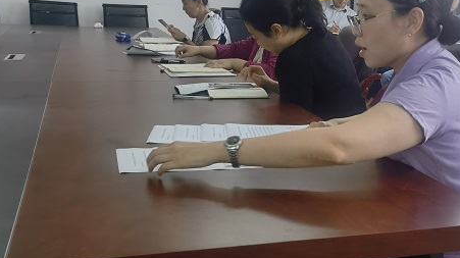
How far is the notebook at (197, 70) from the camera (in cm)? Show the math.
Edges: (161, 71), (231, 71)
Physical size ≈ 31.5 cm
Apparent size = 231 - 161 = 70 px
Focal length ≈ 640 px
Depth = focal length × physical size / apparent size = 640 × 31.5 / 70 = 288.0 cm
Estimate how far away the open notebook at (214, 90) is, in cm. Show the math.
Edges: (174, 90), (266, 91)
Physical size ≈ 34.1 cm
Apparent size = √((266 - 174)² + (91 - 90)²) = 92 px
Depth = focal length × physical size / apparent size = 640 × 34.1 / 92 = 237.2 cm
